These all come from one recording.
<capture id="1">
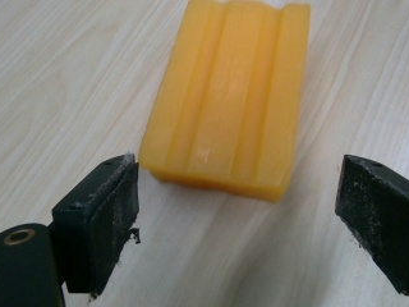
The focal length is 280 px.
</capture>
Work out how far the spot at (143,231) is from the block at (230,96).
Roughly 3.3 inches.
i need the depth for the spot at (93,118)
Roughly 7.0 inches.
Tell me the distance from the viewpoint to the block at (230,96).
Roughly 5.3 inches.
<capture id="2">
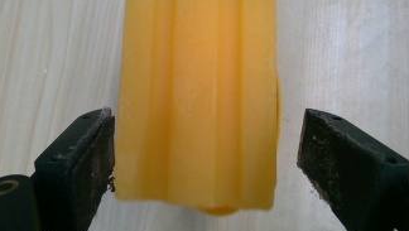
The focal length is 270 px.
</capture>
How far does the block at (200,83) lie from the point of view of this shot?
Roughly 4.7 inches.
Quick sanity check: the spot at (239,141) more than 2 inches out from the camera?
Yes.
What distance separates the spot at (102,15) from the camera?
Roughly 8.7 inches.
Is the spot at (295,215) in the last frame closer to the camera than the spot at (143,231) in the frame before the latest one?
No.
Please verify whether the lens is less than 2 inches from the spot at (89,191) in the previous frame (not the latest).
No.
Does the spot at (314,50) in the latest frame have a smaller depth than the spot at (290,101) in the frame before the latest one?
No.
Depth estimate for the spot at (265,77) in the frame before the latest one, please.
Roughly 5.3 inches.
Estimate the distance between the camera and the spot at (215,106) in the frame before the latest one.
Roughly 5.2 inches.
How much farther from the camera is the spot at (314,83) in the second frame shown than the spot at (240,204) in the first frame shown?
2.3 inches.
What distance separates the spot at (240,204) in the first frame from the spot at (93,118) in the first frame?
Roughly 4.2 inches.
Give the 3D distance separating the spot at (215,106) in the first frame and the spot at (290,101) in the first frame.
Roughly 1.4 inches.
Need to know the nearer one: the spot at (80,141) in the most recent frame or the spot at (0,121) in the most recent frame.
The spot at (80,141) in the most recent frame.
